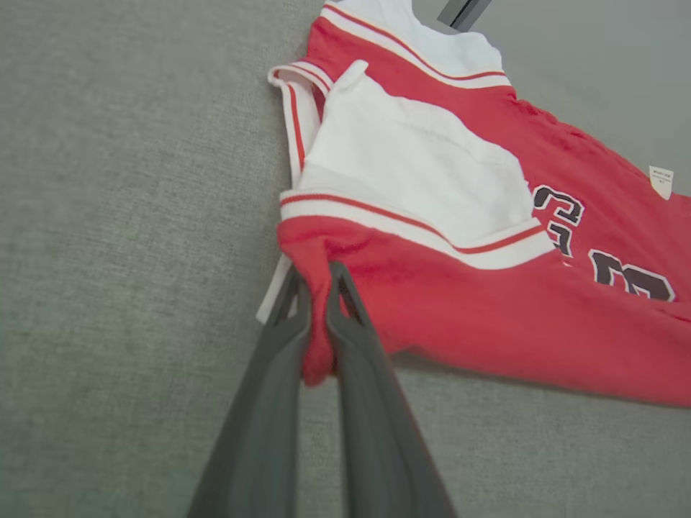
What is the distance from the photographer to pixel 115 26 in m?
0.163

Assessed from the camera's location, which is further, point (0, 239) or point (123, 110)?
point (123, 110)

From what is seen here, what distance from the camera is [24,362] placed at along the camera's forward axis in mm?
104

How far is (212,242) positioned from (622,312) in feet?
0.759

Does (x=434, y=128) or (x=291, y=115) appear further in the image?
(x=434, y=128)

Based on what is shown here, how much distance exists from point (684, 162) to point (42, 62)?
670mm

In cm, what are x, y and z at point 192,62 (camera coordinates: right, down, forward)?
(-7.9, -10.2, 17.2)

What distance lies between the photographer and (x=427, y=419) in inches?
5.97

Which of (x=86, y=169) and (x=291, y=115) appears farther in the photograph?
(x=291, y=115)

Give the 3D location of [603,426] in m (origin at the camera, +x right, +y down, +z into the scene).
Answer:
(0.139, 0.090, 0.192)

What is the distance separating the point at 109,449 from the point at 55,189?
0.310 ft

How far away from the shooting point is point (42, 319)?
0.109 metres

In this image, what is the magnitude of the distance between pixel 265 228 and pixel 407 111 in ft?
0.389

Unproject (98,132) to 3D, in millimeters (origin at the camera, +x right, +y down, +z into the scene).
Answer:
(-103, -53, 137)

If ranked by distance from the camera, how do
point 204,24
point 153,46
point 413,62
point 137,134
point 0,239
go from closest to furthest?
point 0,239, point 137,134, point 153,46, point 204,24, point 413,62

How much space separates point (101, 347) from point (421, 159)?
0.171 metres

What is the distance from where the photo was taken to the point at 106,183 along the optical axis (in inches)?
5.17

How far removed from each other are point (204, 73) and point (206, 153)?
0.173 ft

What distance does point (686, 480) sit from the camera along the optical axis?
0.687ft

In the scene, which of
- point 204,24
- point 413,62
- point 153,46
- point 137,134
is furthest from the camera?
point 413,62

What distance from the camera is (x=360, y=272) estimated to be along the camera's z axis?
0.131 m

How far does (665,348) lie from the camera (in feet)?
0.734

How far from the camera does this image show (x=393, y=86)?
21.9cm
